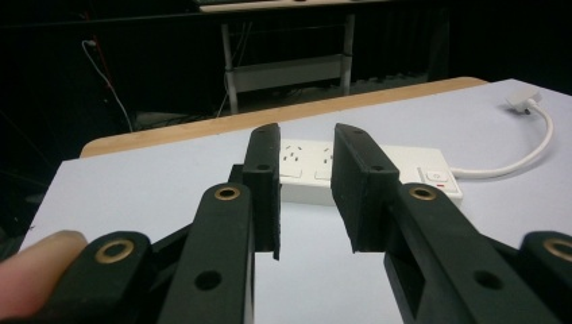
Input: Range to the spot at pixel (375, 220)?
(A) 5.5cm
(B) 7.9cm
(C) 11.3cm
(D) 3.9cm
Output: (B) 7.9cm
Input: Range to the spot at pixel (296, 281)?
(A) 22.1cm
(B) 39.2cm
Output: (A) 22.1cm
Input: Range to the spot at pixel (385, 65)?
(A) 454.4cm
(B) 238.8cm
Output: (B) 238.8cm
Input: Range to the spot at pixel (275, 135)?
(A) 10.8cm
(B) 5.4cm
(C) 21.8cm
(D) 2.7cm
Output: (A) 10.8cm
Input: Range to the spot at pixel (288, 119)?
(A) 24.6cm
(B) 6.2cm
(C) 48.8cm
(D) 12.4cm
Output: (C) 48.8cm
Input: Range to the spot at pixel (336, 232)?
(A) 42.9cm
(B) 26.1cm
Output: (B) 26.1cm
